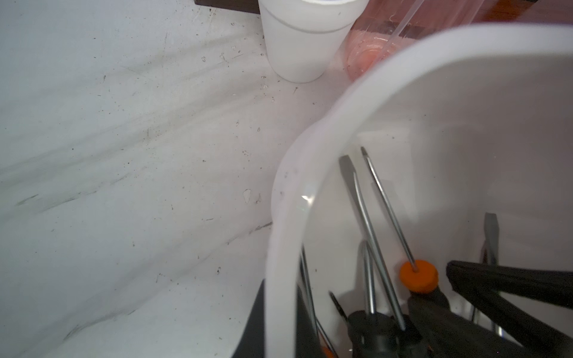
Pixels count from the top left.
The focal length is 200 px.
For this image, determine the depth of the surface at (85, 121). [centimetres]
18.9 cm
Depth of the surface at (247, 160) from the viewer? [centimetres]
19.1 cm
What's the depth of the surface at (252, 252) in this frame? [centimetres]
17.2 cm
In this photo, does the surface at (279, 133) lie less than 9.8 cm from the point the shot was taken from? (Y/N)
N
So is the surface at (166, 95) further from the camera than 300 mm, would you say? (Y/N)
N
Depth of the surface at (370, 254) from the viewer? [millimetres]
134 mm
